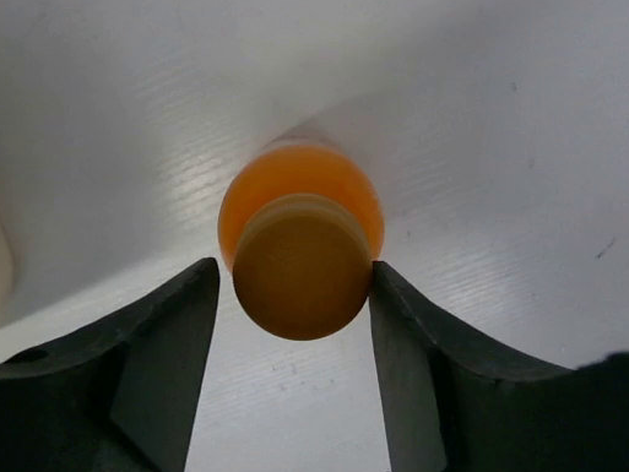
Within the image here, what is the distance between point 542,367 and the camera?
0.239 ft

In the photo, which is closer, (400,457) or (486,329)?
(400,457)

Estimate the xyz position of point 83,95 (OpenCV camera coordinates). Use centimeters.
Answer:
(-11.1, -6.8, 22.6)

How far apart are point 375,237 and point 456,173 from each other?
79mm

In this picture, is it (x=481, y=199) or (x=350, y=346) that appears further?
(x=350, y=346)

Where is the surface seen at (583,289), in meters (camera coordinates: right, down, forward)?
(0.146, 0.029, 0.263)

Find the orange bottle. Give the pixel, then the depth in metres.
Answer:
(299,195), 0.145 metres

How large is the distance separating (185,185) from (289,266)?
12.4cm

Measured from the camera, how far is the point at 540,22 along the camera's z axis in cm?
22.4

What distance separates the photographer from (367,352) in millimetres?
268

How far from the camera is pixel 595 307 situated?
26.6cm

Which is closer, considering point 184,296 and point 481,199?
point 184,296

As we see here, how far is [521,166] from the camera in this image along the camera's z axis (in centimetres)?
24.2

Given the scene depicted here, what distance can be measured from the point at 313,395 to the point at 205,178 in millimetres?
134

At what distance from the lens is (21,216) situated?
240 millimetres

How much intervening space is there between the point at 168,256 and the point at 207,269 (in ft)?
0.391

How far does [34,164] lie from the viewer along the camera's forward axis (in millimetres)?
234

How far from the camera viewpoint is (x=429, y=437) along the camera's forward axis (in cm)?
7.9
